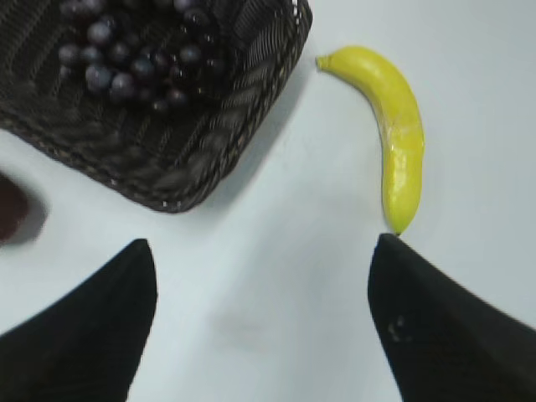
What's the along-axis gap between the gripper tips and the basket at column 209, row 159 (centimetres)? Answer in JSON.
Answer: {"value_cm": 16.6}
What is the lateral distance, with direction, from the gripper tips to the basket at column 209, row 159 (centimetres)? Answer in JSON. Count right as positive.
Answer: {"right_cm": -3.5}
